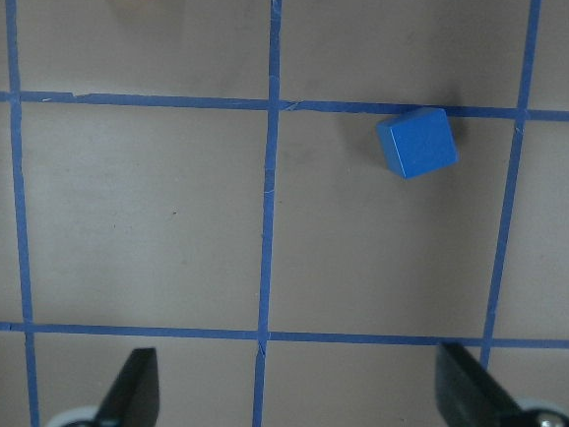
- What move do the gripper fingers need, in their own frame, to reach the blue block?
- 12.1 cm right, then 7.6 cm up, then 24.1 cm forward
